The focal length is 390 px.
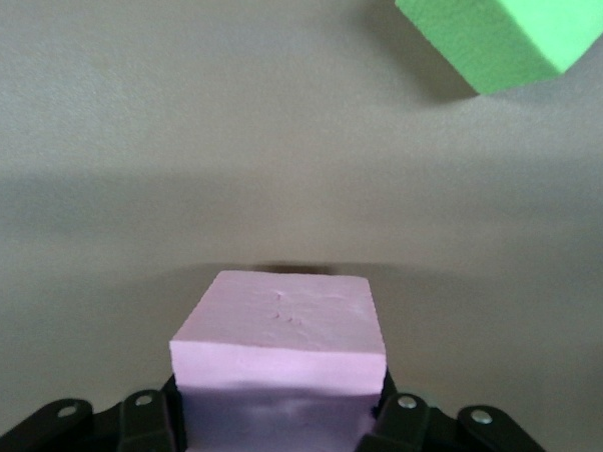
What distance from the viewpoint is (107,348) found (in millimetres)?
203

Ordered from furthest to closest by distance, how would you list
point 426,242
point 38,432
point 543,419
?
point 543,419 → point 426,242 → point 38,432

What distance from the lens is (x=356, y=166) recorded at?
18.4cm

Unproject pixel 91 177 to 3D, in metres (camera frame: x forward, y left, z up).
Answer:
(0.184, 0.099, 0.023)

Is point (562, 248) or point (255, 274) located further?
point (562, 248)

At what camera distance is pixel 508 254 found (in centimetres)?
19.4

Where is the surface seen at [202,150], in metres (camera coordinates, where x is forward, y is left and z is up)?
(0.182, 0.046, 0.035)

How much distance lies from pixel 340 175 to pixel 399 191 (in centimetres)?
3.0

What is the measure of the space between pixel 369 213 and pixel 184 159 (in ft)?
0.30

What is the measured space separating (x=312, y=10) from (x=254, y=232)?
103mm

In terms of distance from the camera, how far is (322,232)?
0.625 feet

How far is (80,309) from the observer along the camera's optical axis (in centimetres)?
19.8

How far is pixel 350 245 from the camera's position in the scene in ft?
0.63

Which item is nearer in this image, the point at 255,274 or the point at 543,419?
the point at 255,274

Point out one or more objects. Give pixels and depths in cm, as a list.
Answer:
- pink block [278,329]: 12.5 cm
- green block [514,29]: 11.8 cm

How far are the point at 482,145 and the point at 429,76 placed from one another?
41 mm

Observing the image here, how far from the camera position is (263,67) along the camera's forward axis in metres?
0.17

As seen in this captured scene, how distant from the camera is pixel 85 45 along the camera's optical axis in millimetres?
172
